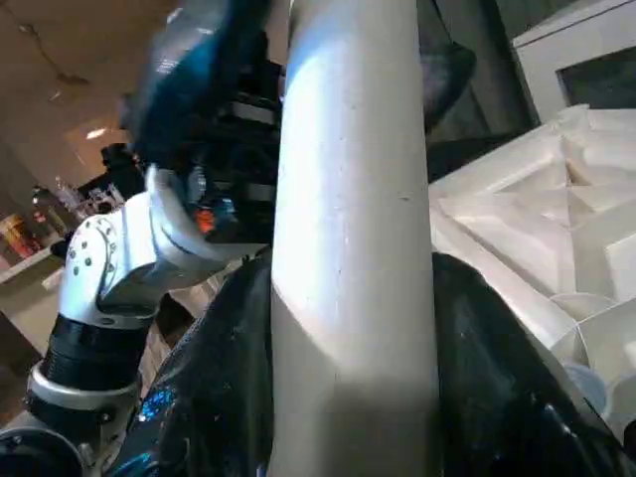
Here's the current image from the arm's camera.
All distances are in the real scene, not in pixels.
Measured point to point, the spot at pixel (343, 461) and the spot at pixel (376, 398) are 13 mm apart.
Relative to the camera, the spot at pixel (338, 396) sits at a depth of 75 mm.
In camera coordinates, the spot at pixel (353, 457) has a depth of 75 mm.
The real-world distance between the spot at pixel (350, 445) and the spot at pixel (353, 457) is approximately 2 mm.
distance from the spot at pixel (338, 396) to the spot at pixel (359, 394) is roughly 4 mm
